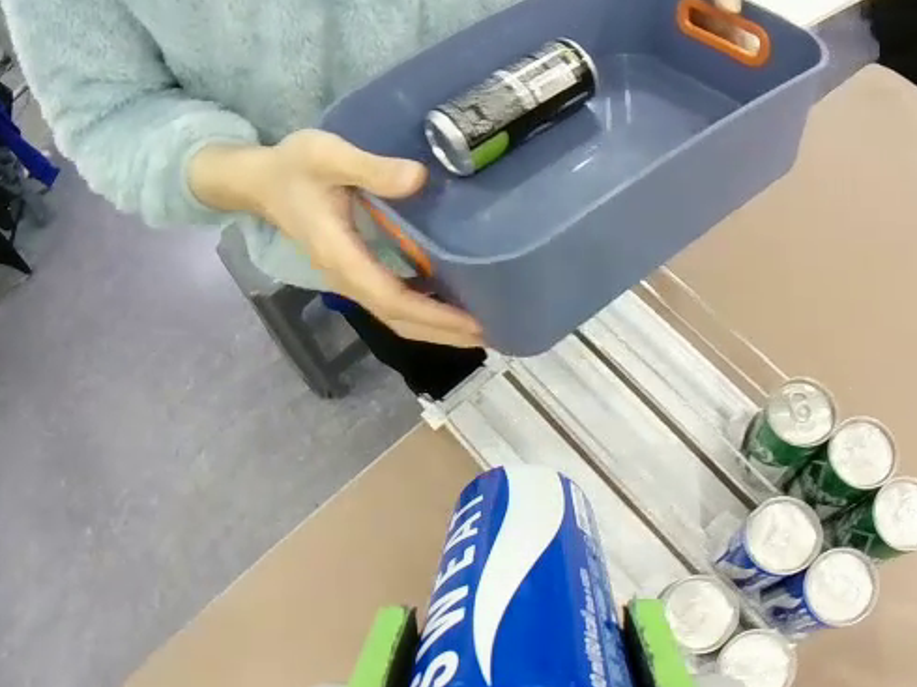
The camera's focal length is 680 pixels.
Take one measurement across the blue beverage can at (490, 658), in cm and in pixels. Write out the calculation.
Physical size ~ 4.0 cm
Edge pixels: (416, 658), (625, 658)
Size in the image = 625 - 416 = 209 px
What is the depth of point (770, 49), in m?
0.384
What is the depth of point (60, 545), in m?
1.608
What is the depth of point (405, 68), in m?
0.393
